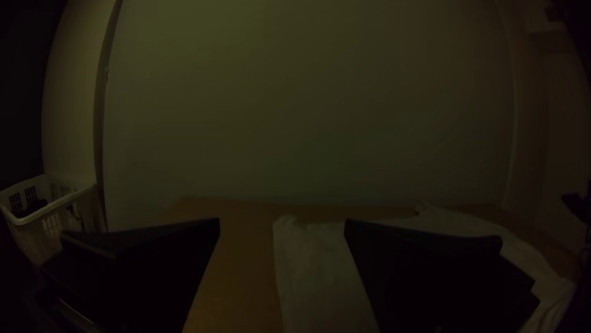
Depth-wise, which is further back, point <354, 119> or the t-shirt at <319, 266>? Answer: Point <354, 119>
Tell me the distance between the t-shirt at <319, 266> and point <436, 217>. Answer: 41.1 centimeters
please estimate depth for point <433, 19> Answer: 47.3 centimeters
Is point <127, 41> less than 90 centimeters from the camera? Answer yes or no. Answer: Yes
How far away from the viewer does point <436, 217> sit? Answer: 47.0 centimeters
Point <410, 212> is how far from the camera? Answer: 50.6 centimeters
